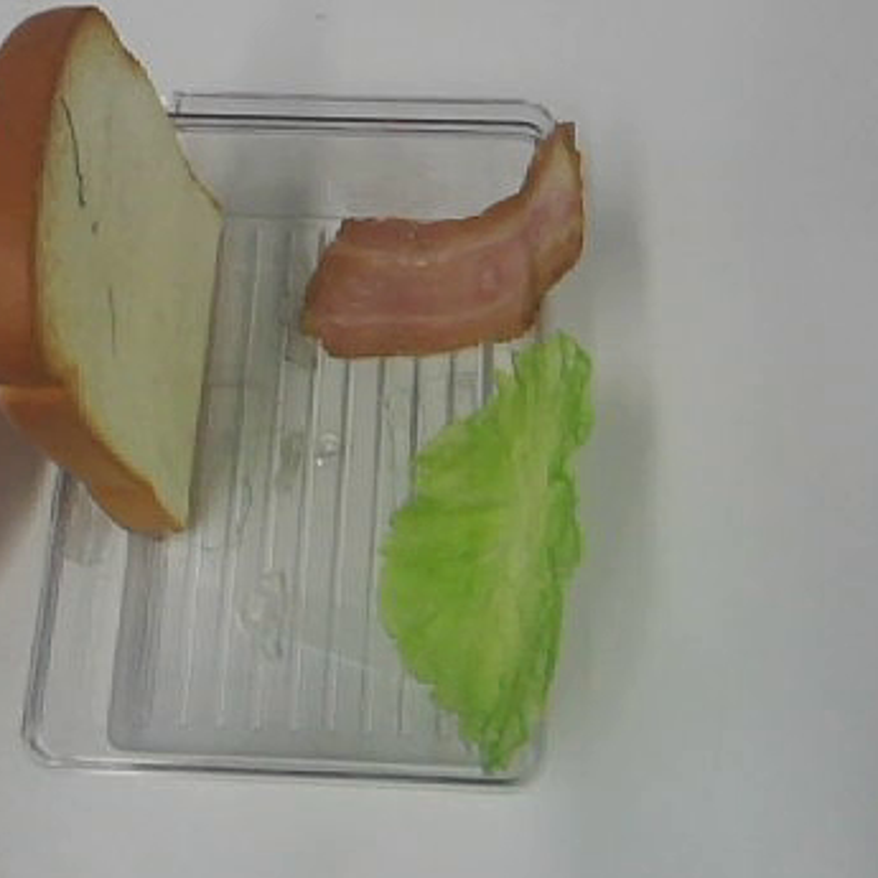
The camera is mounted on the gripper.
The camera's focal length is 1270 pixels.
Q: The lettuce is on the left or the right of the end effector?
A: right
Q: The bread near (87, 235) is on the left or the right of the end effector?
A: left
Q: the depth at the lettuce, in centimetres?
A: around 36.0 cm
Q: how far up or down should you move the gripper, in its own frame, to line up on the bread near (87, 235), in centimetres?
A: 2.1 cm up
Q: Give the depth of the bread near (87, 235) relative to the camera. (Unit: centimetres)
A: around 29.3 cm
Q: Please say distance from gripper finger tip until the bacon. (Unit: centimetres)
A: around 29.3 cm
